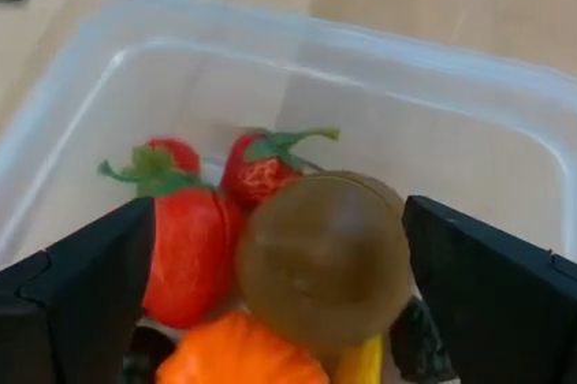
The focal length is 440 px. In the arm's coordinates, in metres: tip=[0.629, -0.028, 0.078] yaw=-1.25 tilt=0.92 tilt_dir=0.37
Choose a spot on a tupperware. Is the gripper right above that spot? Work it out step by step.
Tupperware: pixel (123, 70)
Spot straight below the gripper: (275, 295)
Offset right in the image ≈ -0.052 m
Offset up in the image ≈ 0.065 m
Image right, in the arm's axes = (cos(yaw), sin(yaw)) = (cos(-1.25), sin(-1.25)) = (0.315, -0.949)
Image up, in the arm's axes = (-sin(yaw), cos(yaw)) = (0.949, 0.315)
Move = offset right × image right + offset up × image up = -0.052 × (0.315, -0.949) + 0.065 × (0.949, 0.315) = (0.045, 0.070) m
Target = tip + move = (0.629, -0.028) + (0.045, 0.070) = (0.674, 0.042) m
Distance to move = √(0.045² + 0.070²) = 0.083 m
Lined up (within 0.02 m)? 0.083 ≥ 0.02, so no
